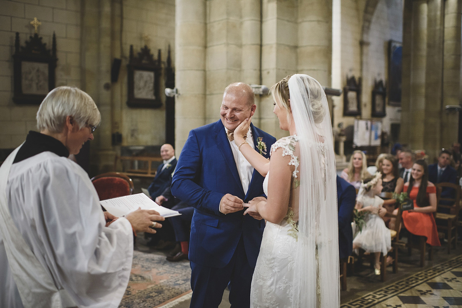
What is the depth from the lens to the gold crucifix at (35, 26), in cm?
850.0
